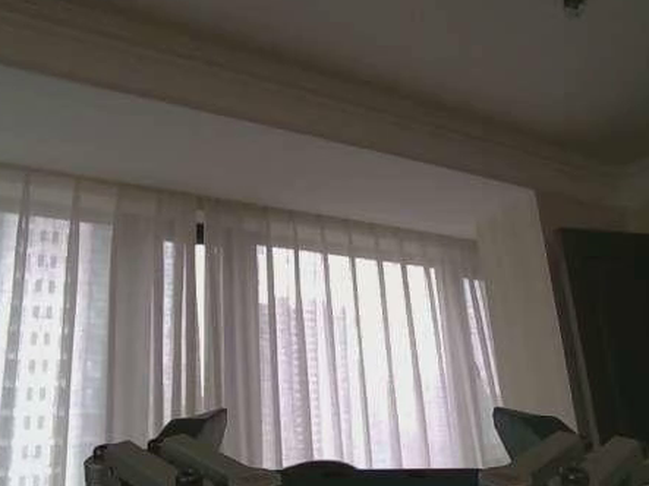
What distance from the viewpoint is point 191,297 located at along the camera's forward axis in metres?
2.634

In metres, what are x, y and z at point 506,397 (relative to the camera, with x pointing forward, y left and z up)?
(2.634, -0.847, -0.721)

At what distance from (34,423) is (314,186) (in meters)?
1.473

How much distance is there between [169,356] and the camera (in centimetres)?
249.3

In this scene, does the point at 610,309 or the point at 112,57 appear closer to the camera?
the point at 112,57

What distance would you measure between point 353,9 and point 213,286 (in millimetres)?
1396

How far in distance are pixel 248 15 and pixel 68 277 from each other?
1285 mm

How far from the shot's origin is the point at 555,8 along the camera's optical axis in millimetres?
1926

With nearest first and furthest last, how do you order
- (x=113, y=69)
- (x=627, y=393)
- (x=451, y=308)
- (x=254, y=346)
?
(x=113, y=69), (x=627, y=393), (x=254, y=346), (x=451, y=308)

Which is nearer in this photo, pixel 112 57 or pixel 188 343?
pixel 112 57

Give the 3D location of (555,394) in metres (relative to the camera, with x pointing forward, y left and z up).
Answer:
(2.420, -0.994, -0.651)

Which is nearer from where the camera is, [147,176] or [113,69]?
[113,69]

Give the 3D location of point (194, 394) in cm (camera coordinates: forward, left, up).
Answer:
(248.2, 56.9, -66.2)

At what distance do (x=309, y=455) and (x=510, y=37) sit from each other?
190.9 centimetres

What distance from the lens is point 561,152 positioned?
2.822m

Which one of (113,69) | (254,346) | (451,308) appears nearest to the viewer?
(113,69)

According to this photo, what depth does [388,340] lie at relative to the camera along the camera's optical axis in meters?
3.076

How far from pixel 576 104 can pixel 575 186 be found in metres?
0.487

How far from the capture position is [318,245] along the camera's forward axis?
308.7cm

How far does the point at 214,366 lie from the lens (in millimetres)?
2572

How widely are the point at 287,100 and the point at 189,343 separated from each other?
3.765 ft

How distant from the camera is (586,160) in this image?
2.917 meters

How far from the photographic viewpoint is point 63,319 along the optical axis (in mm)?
2323
